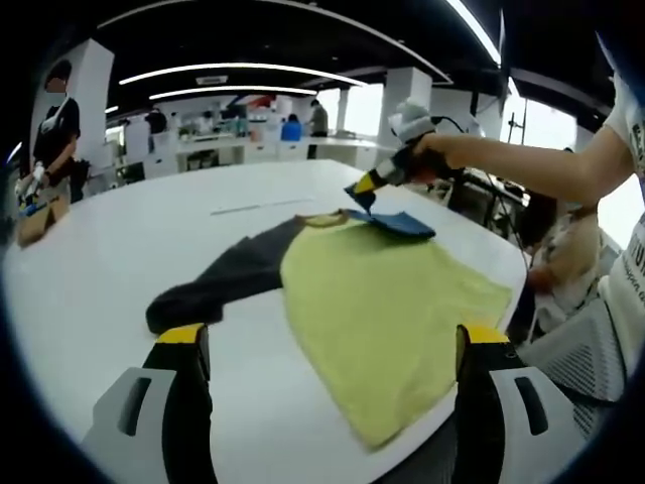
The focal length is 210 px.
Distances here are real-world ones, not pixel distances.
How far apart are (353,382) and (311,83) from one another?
7.414 meters

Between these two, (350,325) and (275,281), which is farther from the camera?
(275,281)

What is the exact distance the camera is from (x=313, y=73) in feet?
14.290

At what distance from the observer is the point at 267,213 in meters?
0.497

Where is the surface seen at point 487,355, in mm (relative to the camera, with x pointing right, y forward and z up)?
(66, 63, -50)

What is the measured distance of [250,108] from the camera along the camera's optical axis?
5.048 meters

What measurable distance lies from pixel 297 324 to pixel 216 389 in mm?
122

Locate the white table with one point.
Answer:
[121,252]

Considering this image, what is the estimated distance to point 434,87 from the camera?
385.7 centimetres

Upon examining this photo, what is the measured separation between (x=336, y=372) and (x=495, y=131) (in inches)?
199.07

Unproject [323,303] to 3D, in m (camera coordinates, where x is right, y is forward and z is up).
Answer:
(-0.011, 0.265, -0.083)

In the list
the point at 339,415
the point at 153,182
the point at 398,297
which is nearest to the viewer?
the point at 339,415

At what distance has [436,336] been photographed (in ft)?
0.740

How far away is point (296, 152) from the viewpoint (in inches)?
96.93

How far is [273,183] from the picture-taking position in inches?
28.49

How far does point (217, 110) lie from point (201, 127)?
771mm

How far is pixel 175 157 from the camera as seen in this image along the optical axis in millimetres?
1705

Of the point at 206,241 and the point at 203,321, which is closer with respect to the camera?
the point at 203,321
